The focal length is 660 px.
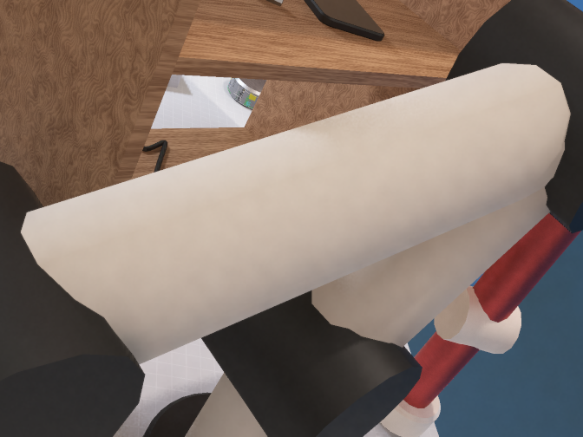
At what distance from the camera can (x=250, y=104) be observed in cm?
108.6

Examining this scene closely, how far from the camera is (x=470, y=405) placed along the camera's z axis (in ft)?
3.58

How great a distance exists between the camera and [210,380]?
0.64 m

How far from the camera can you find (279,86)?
0.95 meters

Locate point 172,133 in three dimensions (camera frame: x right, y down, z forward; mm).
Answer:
(-163, -116, 911)

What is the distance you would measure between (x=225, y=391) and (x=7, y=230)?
23.5 centimetres

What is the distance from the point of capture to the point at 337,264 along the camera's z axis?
1.070ft

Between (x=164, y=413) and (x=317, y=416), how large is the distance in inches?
8.06

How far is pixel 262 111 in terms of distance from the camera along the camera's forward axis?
98.2cm

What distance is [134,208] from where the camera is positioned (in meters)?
0.29

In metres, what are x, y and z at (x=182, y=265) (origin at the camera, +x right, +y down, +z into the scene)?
(-0.047, 0.020, 0.284)

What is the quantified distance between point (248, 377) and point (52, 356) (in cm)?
19.8

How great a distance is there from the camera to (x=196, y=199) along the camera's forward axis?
29.5cm

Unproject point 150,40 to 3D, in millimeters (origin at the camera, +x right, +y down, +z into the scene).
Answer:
(-88, -111, 415)

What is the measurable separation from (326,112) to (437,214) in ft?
1.86

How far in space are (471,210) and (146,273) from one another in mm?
181

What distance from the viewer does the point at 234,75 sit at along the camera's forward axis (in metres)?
0.46

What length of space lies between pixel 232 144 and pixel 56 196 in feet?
1.48
